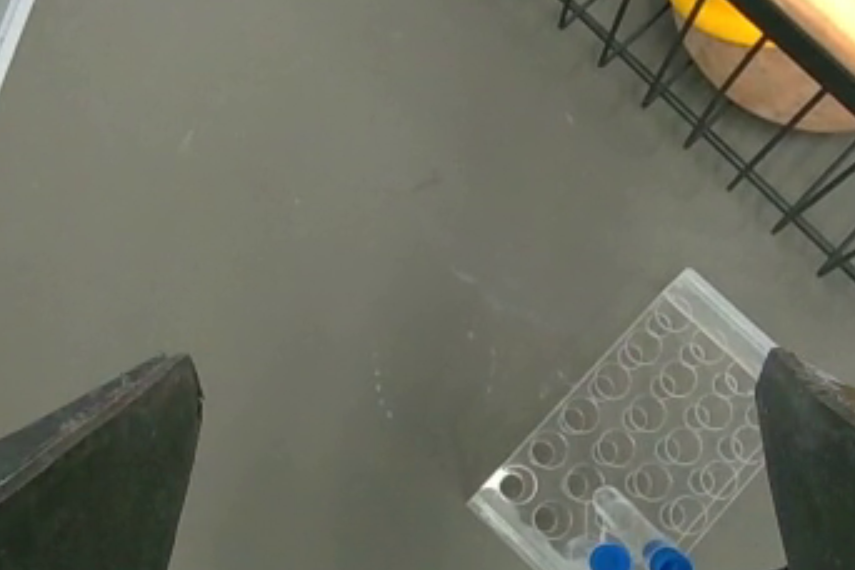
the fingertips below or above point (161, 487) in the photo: above
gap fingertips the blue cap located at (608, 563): 20.3 cm
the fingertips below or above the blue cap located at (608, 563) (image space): above
